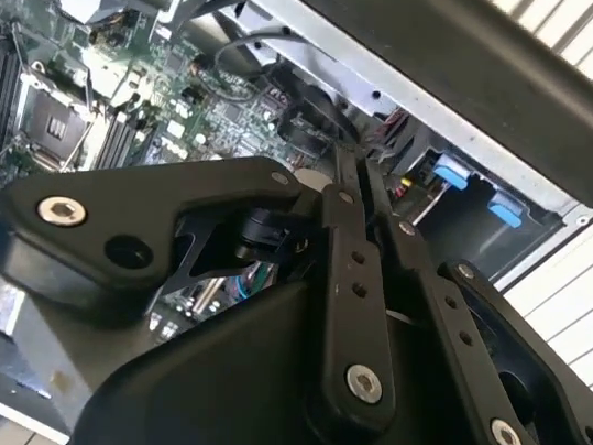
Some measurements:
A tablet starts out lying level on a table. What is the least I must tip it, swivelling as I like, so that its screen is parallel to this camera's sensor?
approximately 38 deg

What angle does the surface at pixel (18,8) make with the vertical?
approximately 85 deg

